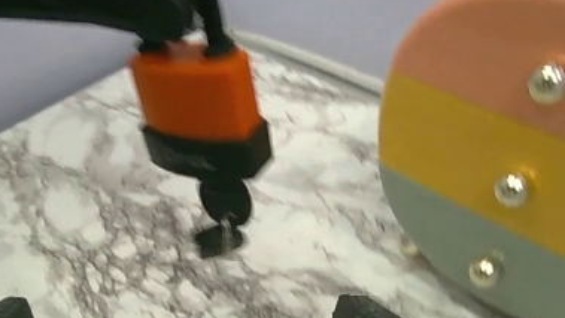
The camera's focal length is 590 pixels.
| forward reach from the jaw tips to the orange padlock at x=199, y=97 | 0.068 m |
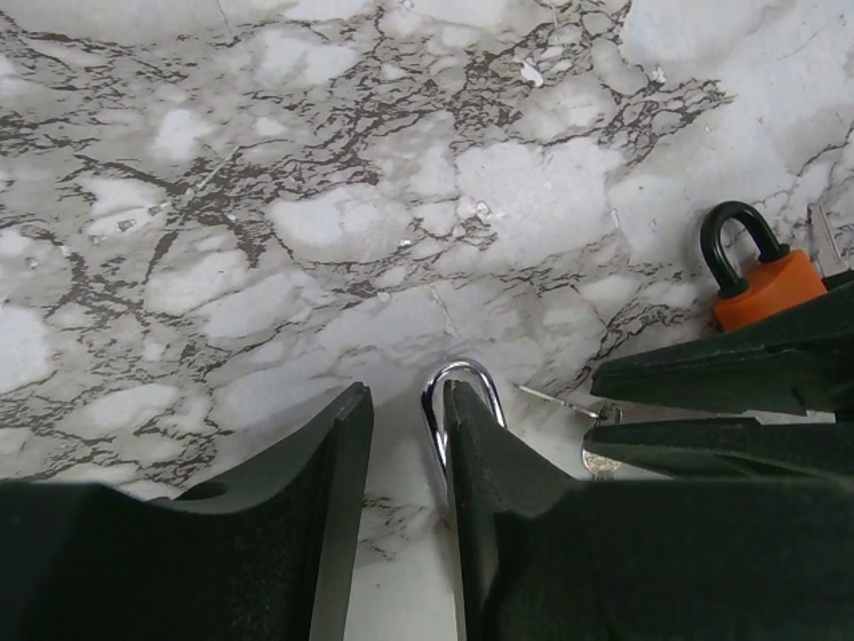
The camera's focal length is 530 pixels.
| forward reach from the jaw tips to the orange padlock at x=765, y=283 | 0.050 m |
